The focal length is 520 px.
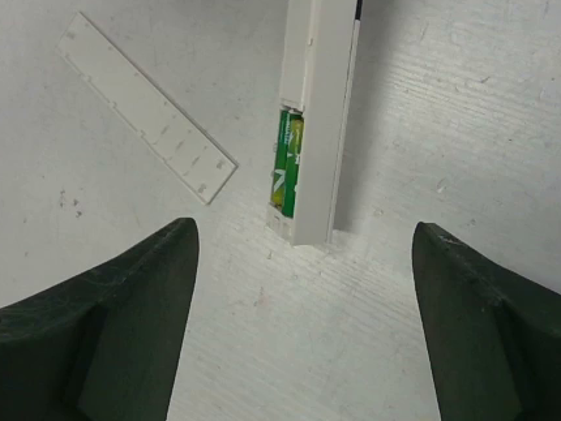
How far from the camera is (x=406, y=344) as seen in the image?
24.1 centimetres

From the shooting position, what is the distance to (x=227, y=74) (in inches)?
10.79

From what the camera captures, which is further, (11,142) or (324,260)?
(11,142)

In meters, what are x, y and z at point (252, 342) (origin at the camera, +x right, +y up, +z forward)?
(-0.014, -0.068, 0.274)

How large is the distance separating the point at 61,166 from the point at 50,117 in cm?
3.2

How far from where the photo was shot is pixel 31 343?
6.6 cm

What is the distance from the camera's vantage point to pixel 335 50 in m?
0.206

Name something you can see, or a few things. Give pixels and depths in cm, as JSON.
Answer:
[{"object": "remote control", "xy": [324, 41], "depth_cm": 20.2}]

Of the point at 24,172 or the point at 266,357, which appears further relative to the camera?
the point at 24,172

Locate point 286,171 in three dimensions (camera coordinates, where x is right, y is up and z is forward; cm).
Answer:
(0.3, 1.7, 22.4)

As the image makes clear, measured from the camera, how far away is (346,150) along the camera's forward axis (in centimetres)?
24.8

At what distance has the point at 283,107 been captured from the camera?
0.219 m

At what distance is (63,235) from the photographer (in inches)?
12.87

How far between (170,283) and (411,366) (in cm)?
15.4

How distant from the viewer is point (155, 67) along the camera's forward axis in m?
0.293

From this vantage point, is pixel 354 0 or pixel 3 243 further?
pixel 3 243

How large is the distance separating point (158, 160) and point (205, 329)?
0.318 feet

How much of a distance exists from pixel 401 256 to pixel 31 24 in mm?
277
